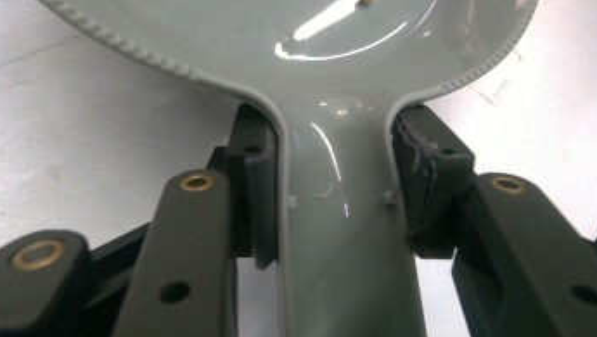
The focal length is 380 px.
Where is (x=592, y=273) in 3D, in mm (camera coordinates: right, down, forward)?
(40, 14, 50)

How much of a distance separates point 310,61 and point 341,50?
12 millimetres

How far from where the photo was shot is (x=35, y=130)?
126 millimetres

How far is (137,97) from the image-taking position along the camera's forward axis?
0.459 feet

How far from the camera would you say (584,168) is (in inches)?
7.55

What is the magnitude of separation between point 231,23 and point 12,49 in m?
0.081

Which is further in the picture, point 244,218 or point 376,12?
point 376,12

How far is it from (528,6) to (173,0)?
0.330 ft

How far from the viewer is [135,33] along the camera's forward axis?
86 millimetres

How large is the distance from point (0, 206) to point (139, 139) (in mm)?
45

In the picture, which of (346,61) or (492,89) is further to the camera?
(492,89)

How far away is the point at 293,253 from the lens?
0.077m

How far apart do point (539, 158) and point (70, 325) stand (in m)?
0.204

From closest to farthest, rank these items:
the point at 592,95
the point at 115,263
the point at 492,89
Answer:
1. the point at 115,263
2. the point at 492,89
3. the point at 592,95

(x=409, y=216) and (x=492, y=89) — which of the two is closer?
(x=409, y=216)

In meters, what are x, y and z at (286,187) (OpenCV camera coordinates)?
(-0.002, 0.004, 0.079)

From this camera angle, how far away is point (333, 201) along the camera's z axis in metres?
0.082

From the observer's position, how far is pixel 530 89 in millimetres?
198

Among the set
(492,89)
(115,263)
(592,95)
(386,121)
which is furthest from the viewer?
(592,95)

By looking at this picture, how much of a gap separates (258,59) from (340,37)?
0.029 metres

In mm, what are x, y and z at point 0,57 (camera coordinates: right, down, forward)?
(-102, -38, 129)

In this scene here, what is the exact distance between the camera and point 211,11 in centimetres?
11.0

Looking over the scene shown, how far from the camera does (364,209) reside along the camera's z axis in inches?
3.20
